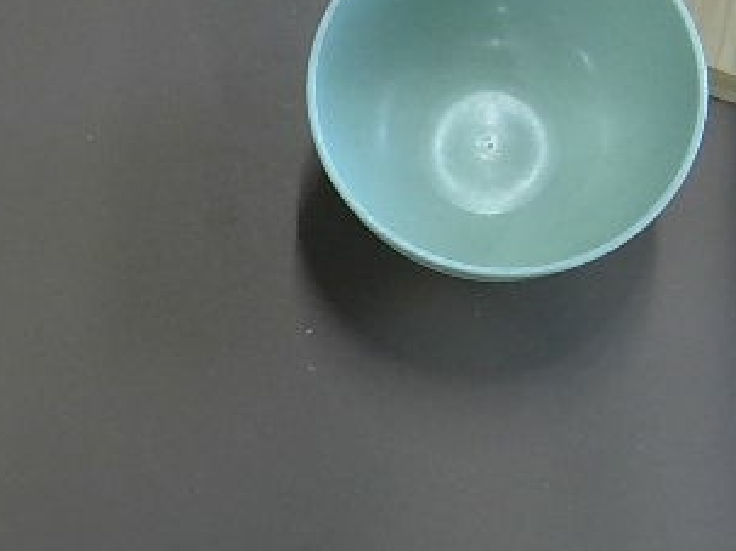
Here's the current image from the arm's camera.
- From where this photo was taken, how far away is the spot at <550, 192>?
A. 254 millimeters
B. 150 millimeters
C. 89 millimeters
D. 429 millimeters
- D.
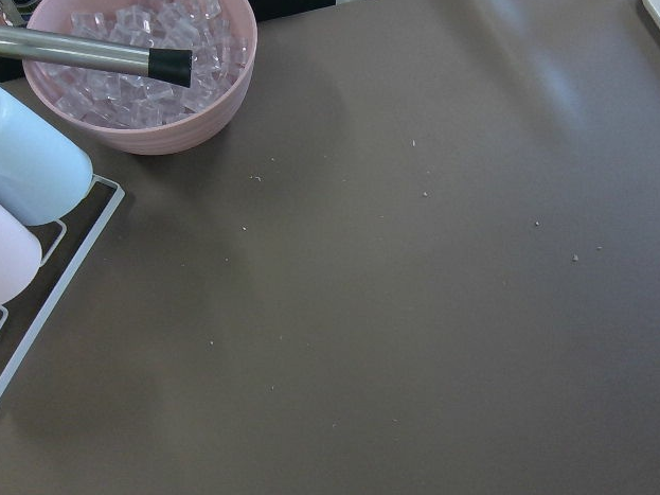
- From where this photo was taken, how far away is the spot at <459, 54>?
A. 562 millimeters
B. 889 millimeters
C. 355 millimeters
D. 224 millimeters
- A.
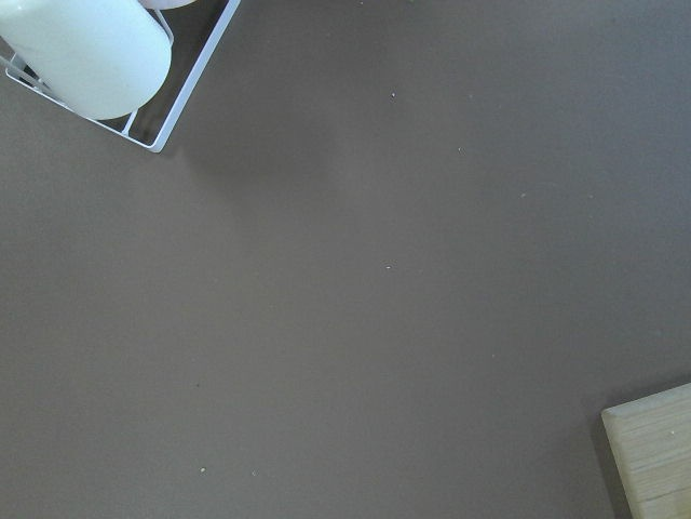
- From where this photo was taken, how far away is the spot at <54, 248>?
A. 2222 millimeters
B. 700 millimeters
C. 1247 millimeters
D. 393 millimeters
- D.
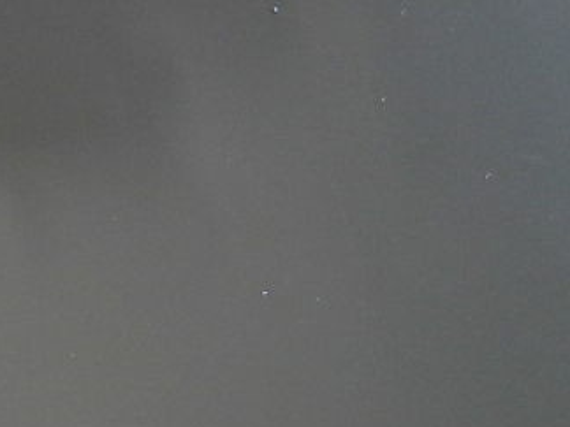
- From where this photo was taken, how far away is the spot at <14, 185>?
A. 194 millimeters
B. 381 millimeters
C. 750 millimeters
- B.
